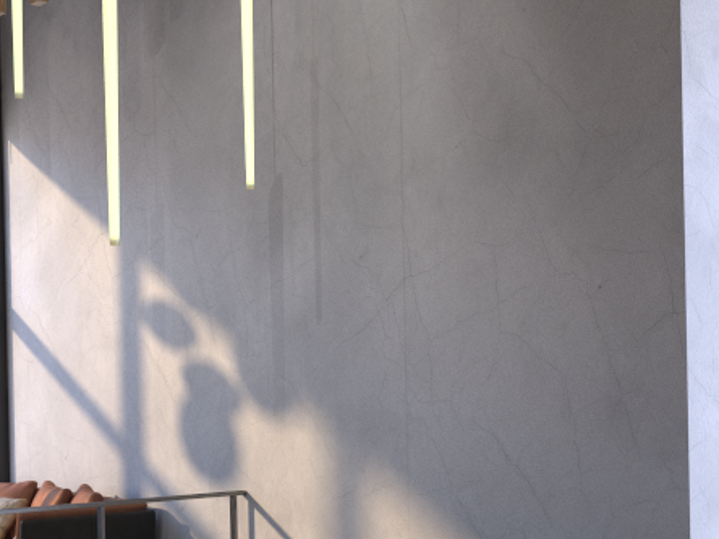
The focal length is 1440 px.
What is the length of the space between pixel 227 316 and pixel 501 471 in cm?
228

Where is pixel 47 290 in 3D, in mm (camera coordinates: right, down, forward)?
(-2069, 143, 9550)

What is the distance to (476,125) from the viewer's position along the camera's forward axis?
6.10 m

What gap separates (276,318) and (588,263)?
2213 millimetres

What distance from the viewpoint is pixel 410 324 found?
643 centimetres

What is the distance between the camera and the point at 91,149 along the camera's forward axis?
29.7 feet

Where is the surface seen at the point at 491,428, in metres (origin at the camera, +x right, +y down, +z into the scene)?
(0.55, 0.66, 5.97)

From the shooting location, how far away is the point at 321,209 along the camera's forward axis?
7012 millimetres

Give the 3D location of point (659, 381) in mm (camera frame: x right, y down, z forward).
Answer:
(1100, 410, 5241)

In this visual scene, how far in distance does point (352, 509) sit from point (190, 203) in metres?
2.18

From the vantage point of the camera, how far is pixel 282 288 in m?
7.27

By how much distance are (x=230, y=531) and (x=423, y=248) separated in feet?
6.83

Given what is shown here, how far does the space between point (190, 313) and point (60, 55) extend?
237 cm

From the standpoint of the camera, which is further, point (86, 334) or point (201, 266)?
point (86, 334)

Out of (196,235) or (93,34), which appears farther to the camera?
(93,34)

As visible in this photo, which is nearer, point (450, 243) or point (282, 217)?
point (450, 243)

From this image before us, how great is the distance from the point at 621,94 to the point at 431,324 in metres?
1.41

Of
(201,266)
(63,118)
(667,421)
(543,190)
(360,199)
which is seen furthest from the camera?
(63,118)

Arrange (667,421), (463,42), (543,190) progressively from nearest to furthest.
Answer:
(667,421) < (543,190) < (463,42)

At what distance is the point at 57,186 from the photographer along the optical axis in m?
9.45

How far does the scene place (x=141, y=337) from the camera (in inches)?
334

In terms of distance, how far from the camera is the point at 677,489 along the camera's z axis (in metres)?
5.15

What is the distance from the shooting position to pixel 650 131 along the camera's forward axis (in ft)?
17.5
